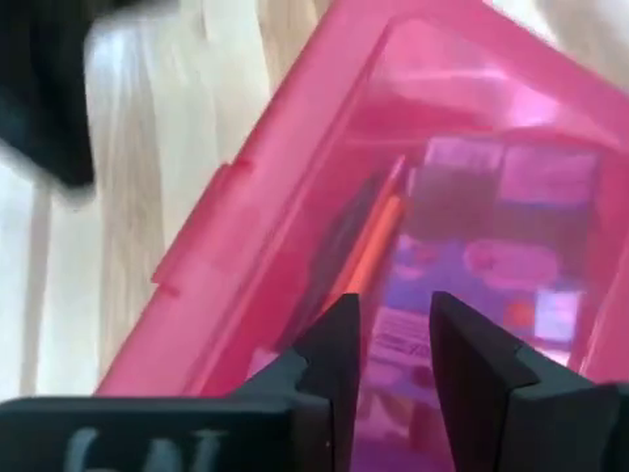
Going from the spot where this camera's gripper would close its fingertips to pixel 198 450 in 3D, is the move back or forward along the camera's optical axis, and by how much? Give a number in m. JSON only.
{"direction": "back", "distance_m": 0.071}

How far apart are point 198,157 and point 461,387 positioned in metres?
0.27

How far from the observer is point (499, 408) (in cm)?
6.1

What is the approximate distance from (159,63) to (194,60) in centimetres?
3.5

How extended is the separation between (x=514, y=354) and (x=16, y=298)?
338 millimetres

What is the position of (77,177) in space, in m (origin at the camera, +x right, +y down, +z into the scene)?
(-0.105, -0.026, 0.199)

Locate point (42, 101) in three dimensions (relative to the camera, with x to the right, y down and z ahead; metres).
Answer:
(-0.108, -0.054, 0.178)

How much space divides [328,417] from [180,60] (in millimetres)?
363

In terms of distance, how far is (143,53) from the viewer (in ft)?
1.24

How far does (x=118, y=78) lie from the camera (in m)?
0.38

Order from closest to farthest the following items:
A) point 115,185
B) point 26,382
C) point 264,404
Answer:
1. point 264,404
2. point 26,382
3. point 115,185

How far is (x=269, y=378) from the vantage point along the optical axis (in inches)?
2.52

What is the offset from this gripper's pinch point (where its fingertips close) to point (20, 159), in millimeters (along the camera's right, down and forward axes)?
(-137, -50, 71)

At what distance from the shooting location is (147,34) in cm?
38.8

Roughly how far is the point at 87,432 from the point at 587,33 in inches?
12.60

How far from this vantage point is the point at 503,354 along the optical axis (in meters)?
0.07

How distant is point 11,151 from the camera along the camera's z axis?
6.87 inches

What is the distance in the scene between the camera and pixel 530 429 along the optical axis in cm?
5.3

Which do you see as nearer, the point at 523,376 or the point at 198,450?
the point at 198,450

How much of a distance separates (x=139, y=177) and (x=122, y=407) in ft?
1.01

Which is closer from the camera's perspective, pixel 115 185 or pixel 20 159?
pixel 20 159

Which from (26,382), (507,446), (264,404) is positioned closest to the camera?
(264,404)

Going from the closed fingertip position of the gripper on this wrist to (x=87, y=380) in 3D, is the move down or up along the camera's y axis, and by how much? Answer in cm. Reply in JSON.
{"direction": "down", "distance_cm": 6.7}

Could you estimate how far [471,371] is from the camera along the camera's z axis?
0.237 feet

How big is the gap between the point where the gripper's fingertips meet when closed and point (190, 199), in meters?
0.22

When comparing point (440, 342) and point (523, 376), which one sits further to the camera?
point (440, 342)

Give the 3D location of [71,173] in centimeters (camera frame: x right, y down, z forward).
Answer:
(-10.6, -2.7, 19.5)
